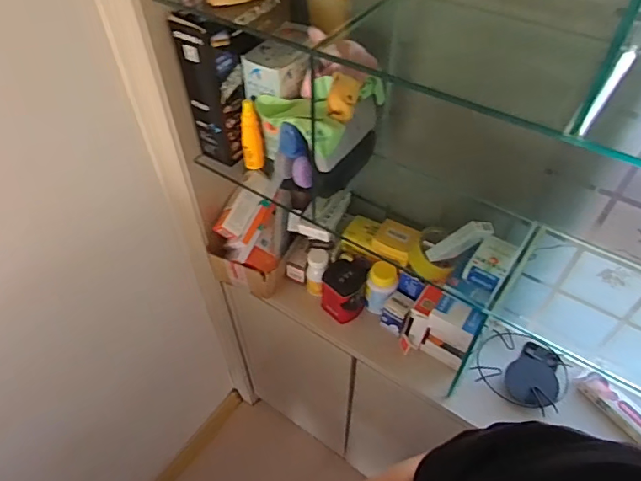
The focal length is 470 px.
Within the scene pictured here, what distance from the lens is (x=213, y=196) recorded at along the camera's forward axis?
3.119 feet

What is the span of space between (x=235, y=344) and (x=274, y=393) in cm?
22.4

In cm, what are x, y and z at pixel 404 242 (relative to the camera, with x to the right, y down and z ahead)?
(15.3, 0.4, 86.5)

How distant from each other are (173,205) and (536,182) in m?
0.643

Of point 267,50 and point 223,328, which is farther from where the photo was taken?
point 223,328

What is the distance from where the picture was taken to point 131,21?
25.15 inches

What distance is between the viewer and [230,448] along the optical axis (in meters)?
1.811

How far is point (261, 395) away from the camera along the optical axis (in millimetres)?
1431

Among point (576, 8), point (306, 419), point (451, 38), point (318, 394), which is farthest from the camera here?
point (306, 419)

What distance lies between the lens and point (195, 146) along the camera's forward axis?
80.8 cm

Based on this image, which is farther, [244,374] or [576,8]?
[244,374]

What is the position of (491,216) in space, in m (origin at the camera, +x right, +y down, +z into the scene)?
(0.281, -0.039, 0.789)

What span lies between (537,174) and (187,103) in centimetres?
55.3

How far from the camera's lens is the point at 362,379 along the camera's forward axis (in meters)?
1.013

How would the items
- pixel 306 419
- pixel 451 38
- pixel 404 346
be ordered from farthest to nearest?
pixel 306 419 → pixel 404 346 → pixel 451 38

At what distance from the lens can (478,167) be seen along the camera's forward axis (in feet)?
2.577

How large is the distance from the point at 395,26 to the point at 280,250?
0.448m

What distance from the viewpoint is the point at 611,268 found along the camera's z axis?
698 mm

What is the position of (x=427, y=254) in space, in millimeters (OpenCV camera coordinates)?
(183, 26, 818)

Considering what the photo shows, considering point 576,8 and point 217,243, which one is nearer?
point 576,8

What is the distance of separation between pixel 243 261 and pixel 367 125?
33.4 cm

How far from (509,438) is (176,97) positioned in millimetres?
653

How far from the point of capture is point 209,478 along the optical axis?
1.751 m
